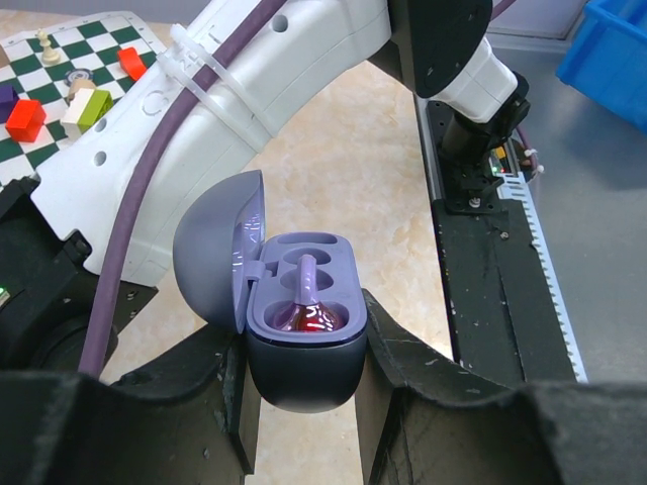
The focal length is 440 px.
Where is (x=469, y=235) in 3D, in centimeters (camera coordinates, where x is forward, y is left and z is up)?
(52.5, -17.2, 0.8)

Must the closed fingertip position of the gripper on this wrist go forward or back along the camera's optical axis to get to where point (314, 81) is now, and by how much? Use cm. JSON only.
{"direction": "forward", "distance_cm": 6.1}

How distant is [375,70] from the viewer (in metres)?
0.679

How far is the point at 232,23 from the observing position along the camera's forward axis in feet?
0.610

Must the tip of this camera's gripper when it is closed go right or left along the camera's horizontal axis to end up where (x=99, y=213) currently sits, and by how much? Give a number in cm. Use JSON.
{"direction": "left", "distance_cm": 8.8}

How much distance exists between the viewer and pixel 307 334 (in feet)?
0.293

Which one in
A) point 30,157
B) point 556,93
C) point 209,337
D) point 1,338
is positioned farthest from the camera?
point 556,93

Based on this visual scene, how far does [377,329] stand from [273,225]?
0.410 m

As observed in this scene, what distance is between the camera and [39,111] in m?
0.536

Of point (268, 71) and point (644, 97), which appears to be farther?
point (644, 97)

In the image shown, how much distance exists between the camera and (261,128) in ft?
0.685

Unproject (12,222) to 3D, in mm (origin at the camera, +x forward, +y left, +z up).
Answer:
(191, 142, 9)

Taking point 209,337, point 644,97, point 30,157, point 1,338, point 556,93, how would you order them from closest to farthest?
point 209,337 → point 1,338 → point 30,157 → point 644,97 → point 556,93

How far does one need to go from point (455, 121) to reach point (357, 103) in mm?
157

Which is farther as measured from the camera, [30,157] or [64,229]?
[30,157]

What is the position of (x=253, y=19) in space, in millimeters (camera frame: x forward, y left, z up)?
(179, 29, 92)

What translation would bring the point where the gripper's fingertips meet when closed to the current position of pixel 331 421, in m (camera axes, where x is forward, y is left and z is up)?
(0.249, -0.012, -0.144)

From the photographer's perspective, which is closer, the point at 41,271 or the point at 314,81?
the point at 41,271

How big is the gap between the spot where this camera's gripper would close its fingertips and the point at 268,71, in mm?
103

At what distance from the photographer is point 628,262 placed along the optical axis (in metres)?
0.528

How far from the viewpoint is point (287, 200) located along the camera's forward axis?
526mm

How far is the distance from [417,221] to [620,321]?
242 millimetres

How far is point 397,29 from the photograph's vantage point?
212mm

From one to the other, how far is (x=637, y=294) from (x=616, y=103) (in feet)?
1.042

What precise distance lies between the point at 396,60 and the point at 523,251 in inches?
13.74

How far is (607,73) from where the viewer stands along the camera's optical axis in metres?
0.647

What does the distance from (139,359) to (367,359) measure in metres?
0.372
